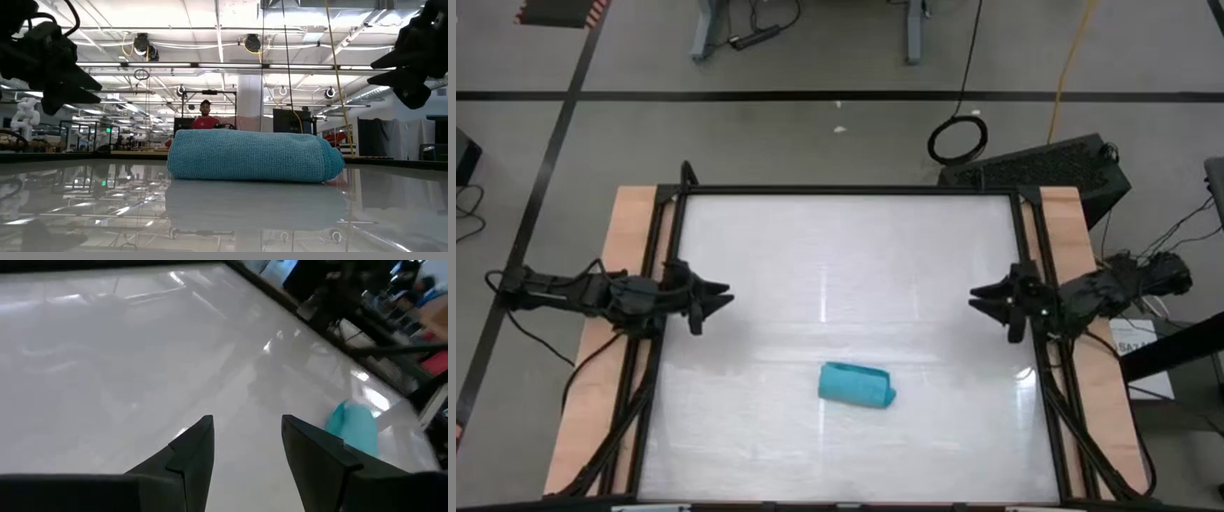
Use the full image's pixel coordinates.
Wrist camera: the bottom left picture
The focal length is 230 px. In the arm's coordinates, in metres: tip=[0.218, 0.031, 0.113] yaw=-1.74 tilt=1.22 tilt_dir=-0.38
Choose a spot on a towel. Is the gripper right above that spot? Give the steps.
Towel: at (353, 427)
Where the gripper would land: (166, 508)
Gap right in the picture ≈ 0.248 m
Gap up in the picture ≈ 0.140 m
Picture right, in the arm's axes = (cos(yaw), sin(yaw)) = (cos(-1.74), sin(-1.74)) = (-0.168, -0.986)
Picture up, in the arm's axes = (-sin(yaw), cos(yaw)) = (0.986, -0.168)
Move = gap right × picture right + gap up × picture up = 0.248 × (-0.168, -0.986) + 0.140 × (0.986, -0.168) = (0.096, -0.268) m
Goal = tip + move = (0.218, 0.031) + (0.096, -0.268) = (0.314, -0.237) m
Length of the move = √(0.096² + (-0.268)²) = 0.285 m
Lined up (within 0.02 m)? 0.285 ≥ 0.02, so no
